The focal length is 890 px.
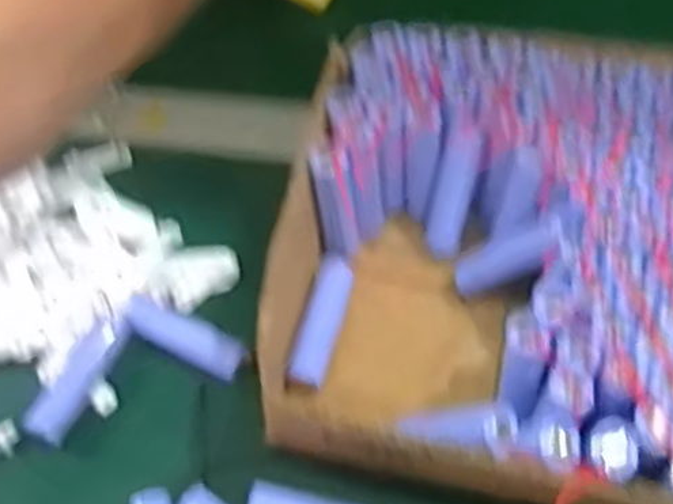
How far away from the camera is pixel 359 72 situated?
0.448 m

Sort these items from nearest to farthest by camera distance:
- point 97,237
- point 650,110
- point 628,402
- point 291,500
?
point 628,402
point 291,500
point 650,110
point 97,237

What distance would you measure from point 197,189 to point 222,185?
0.55 inches

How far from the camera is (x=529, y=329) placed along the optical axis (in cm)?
37.0

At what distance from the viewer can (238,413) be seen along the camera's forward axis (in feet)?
1.422

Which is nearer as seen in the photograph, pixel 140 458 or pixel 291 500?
pixel 291 500

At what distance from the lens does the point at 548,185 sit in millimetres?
410

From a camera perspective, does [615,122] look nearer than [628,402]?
No

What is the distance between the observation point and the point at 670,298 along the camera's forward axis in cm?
37.0

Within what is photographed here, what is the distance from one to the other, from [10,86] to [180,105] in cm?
22.3

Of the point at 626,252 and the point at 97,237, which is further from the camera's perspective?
the point at 97,237

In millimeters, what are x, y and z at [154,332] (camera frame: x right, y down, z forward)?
(-90, 40, 443)

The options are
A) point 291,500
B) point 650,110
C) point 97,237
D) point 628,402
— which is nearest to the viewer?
point 628,402

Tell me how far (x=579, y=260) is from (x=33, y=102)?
0.233m

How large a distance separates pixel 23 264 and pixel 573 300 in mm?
275

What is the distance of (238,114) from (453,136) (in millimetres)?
159

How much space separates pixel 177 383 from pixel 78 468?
0.060m

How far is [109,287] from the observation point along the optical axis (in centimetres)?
47.0

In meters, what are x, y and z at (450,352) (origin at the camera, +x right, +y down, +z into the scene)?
(0.055, 0.048, 0.427)

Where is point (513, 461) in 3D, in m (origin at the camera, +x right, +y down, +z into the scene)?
(0.068, 0.081, 0.342)

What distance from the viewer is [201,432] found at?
0.431 m

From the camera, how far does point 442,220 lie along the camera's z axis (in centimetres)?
44.7

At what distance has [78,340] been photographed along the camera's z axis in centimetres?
44.7
